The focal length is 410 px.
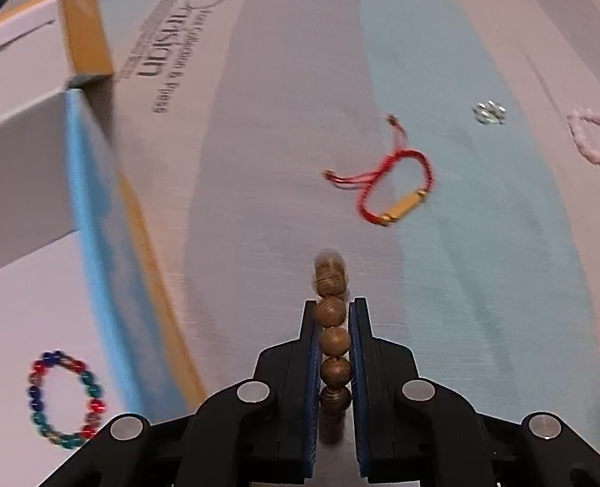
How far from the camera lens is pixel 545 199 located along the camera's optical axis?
0.286 metres

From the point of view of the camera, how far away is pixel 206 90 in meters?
0.361

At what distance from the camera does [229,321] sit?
0.833ft

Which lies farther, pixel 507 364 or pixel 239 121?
pixel 239 121

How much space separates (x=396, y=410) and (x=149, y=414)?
9.0 cm

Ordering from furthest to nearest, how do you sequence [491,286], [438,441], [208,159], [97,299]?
[208,159] > [491,286] > [97,299] > [438,441]

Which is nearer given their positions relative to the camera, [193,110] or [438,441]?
[438,441]

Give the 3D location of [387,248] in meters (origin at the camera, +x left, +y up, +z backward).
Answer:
(-0.059, -0.004, -0.272)

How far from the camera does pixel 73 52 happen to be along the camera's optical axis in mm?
197

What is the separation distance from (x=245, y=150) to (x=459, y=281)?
19.1 cm

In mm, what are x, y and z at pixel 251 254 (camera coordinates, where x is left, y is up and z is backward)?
(33, -8, -274)

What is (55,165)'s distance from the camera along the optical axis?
0.231m

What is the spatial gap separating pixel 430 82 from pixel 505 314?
0.770 feet

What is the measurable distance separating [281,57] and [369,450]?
391mm

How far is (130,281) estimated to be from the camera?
18.3cm

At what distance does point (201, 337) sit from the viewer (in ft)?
0.819

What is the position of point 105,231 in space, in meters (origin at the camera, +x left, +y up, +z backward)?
(0.090, 0.004, -0.173)

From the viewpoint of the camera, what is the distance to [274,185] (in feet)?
0.984

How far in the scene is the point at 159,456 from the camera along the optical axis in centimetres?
6.6

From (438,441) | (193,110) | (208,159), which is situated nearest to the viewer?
(438,441)

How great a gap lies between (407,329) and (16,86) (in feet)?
1.509

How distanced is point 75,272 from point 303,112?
22.9cm
